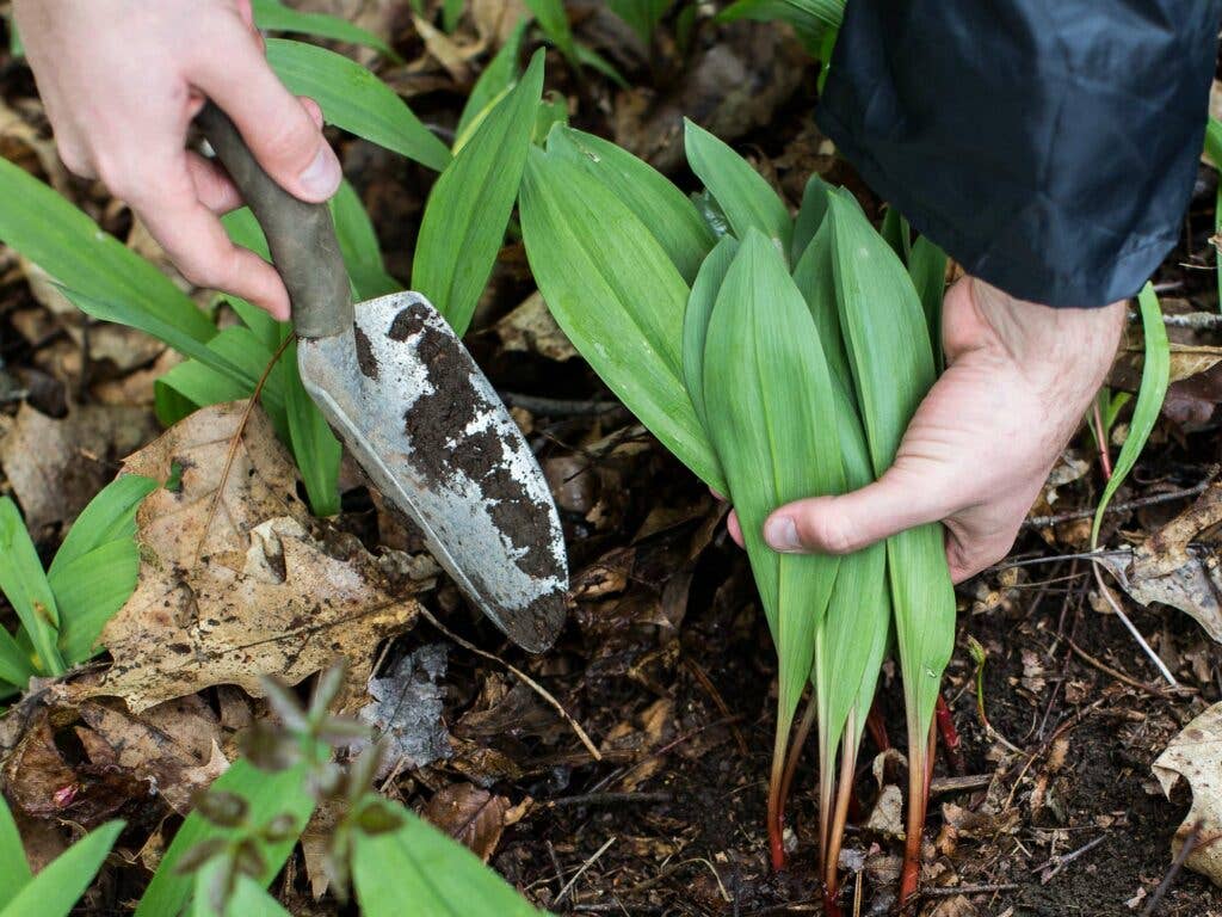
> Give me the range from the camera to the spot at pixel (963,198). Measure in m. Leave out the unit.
0.549
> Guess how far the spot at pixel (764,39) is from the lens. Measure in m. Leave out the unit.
0.835
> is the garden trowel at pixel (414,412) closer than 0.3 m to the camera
no
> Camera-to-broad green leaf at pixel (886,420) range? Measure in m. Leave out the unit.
0.591
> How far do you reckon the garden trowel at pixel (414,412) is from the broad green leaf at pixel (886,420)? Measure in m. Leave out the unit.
0.180
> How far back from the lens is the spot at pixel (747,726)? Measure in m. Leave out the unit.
0.661
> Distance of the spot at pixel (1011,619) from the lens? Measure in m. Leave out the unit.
0.660
